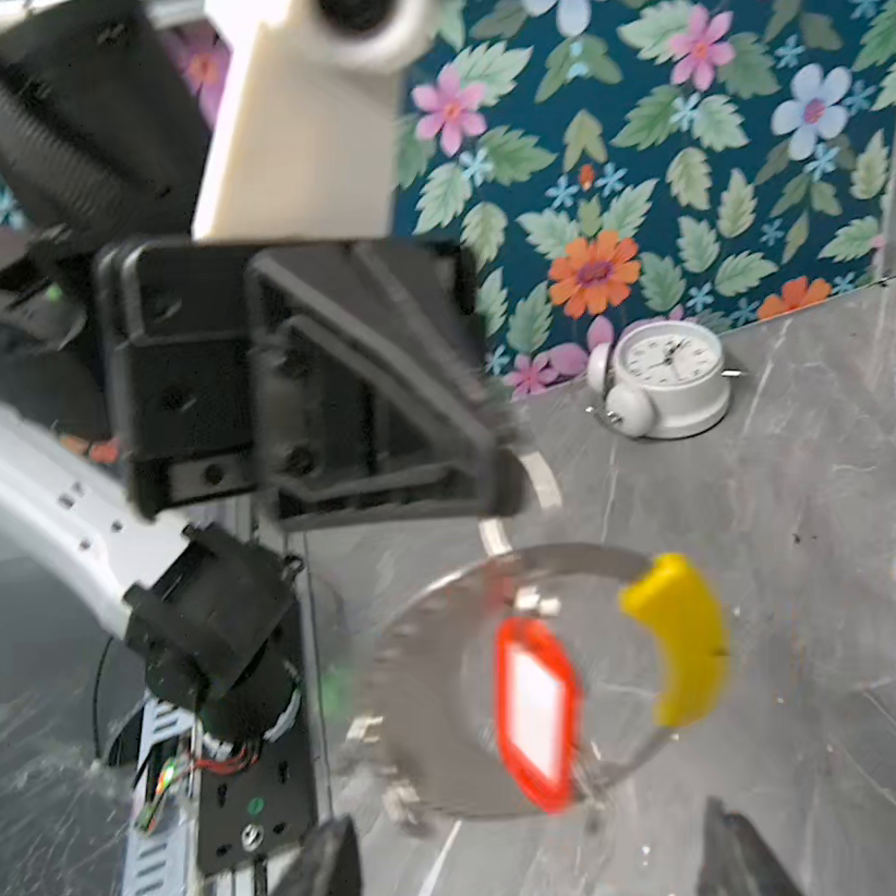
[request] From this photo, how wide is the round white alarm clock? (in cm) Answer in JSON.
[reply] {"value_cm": 11.8}
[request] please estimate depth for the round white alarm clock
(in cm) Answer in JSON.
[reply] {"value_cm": 67.2}
